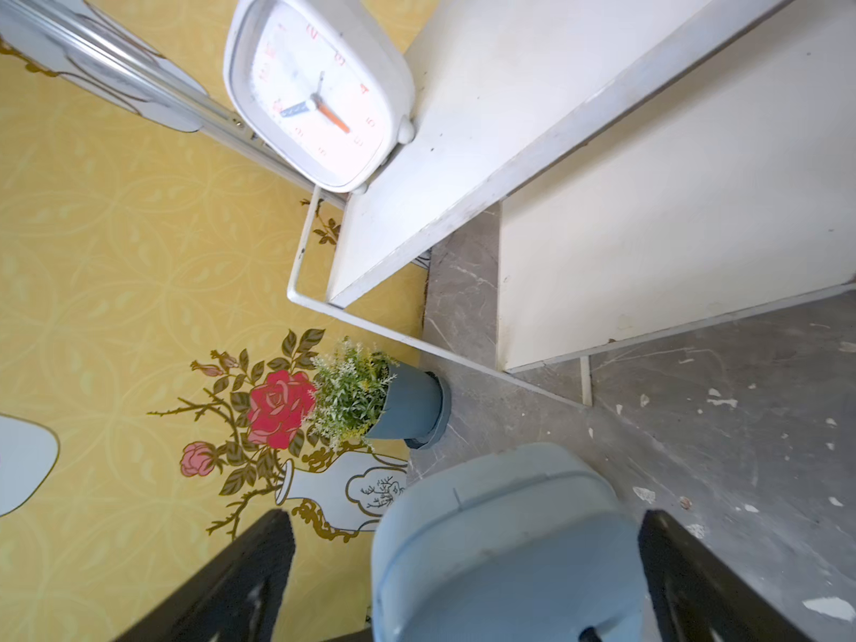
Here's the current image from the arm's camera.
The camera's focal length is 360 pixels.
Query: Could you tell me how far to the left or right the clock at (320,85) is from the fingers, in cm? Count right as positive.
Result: -7.8
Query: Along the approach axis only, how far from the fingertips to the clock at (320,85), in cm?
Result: 16.9
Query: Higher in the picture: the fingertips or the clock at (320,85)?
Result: the clock at (320,85)
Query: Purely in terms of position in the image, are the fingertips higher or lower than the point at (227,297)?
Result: lower
